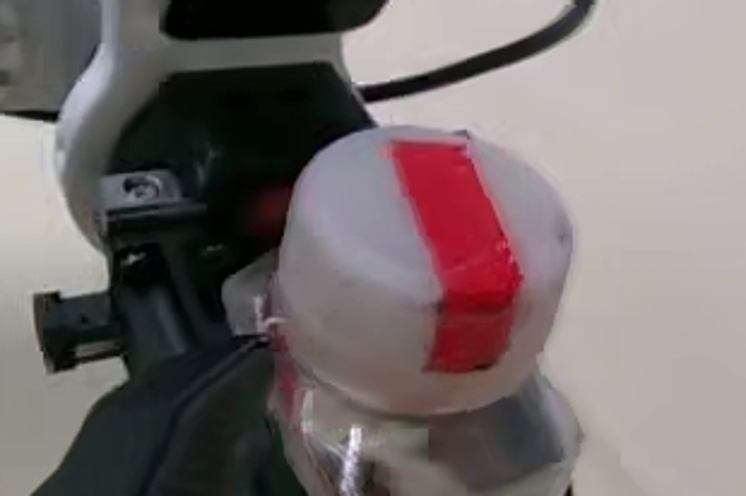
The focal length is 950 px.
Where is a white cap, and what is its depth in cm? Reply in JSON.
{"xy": [427, 251], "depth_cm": 12.7}
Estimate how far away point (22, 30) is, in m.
0.230
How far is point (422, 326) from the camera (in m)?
0.124
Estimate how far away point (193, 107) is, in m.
0.183
